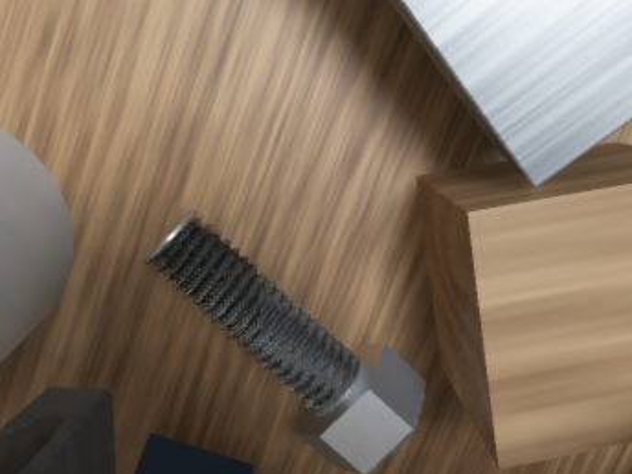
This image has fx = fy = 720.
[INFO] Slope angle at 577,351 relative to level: 0°
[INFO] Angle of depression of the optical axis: 78°
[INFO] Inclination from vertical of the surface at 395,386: 30°
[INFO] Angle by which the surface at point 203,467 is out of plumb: 0°
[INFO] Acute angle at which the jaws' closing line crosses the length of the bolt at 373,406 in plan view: 44°
